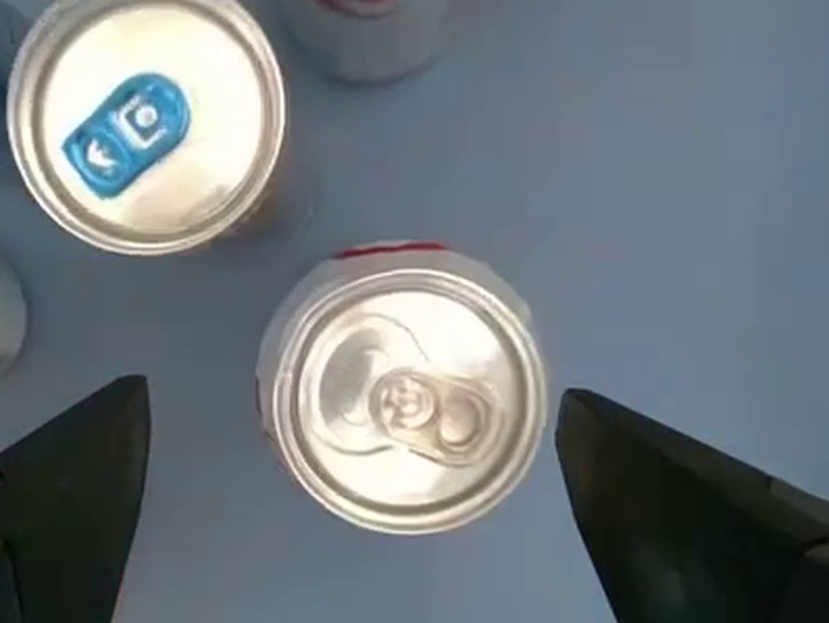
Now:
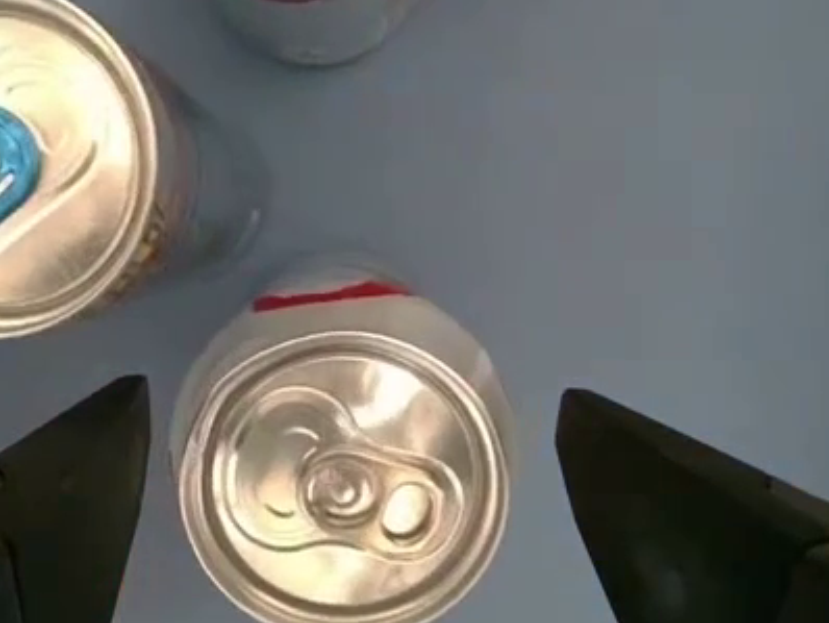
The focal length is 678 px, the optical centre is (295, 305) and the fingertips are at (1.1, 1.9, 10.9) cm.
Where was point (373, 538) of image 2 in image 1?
[431, 445]
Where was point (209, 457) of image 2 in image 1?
[298, 371]
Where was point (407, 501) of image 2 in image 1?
[460, 415]
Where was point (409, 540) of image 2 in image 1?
[460, 448]
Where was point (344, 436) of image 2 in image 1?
[410, 359]
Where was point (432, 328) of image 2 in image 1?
[484, 276]
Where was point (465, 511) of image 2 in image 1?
[507, 427]
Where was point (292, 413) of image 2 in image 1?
[368, 338]
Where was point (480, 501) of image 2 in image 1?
[519, 418]
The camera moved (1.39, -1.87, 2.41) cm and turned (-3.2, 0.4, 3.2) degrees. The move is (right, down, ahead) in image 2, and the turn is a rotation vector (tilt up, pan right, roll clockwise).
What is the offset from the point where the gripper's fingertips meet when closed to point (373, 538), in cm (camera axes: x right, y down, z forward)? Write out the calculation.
Same point in image 1: (431, 445)
Lens distortion: small
With the camera's turn undone = (431, 445) rotated by (3.2, -0.4, -3.2) degrees = (431, 398)
Parallax in y = 398 - 538 = -140 px
Pixels from centre = 398 - 305 = 93 px
Depth = (focal length * move down - pixels from centre * move ahead) / parallax = (678 * (-1.87) - 93 * 2.41) / (-140) = (-1267.86 - 224.13) / (-140) = -1491.99 / (-140) = 10.7 cm
Right of the camera = (x - centre x) * depth / focal length = (373 - 295) * 10.7 / 678 = 1.2 cm
Down from the camera = (y - centre y) * depth / focal length = (538 - 305) * 10.7 / 678 = 3.7 cm
From the fingertips = (right, down, depth) - fingertips = (1.2, 3.7, 10.7) - (1.1, 1.9, 10.9) = (0.1, 1.8, -0.2) cm
Between the fingers? maybe
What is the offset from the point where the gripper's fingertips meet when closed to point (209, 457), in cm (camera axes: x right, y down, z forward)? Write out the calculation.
Same point in image 1: (298, 371)
Lens distortion: small
With the camera's turn undone = (298, 371) rotated by (3.2, -0.4, -3.2) degrees = (296, 333)
Parallax in y = 333 - 457 = -124 px
Pixels from centre = 333 - 305 = 28 px
Depth = (focal length * move down - pixels from centre * move ahead) / parallax = (678 * (-1.87) - 28 * 2.41) / (-124) = (-1267.86 - 67.48) / (-124) = -1335.34 / (-124) = 10.8 cm
Right of the camera = (x - centre x) * depth / focal length = (209 - 295) * 10.8 / 678 = -1.4 cm
Down from the camera = (y - centre y) * depth / focal length = (457 - 305) * 10.8 / 678 = 2.4 cm
From the fingertips = (right, down, depth) - fingertips = (-1.4, 2.4, 10.8) - (1.1, 1.9, 10.9) = (-2.5, 0.5, -0.1) cm
Between the fingers? maybe
